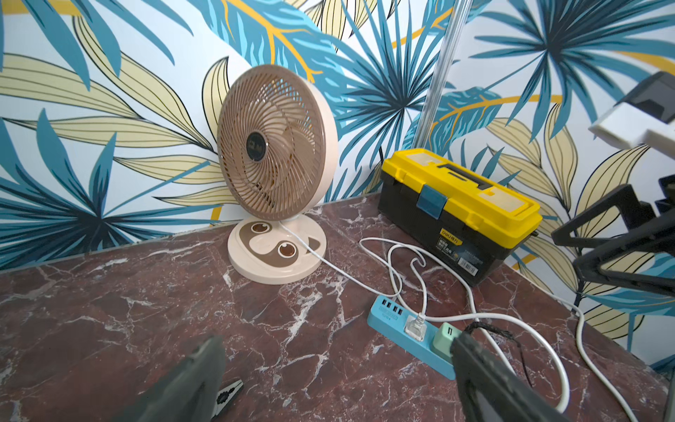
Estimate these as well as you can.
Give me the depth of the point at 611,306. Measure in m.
0.526 m
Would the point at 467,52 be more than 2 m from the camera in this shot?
nope
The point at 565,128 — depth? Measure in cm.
53.6 cm
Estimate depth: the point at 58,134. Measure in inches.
15.0 in
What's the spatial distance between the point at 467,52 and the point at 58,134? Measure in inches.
37.0 in
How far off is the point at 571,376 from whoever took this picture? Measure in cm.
41.1 cm
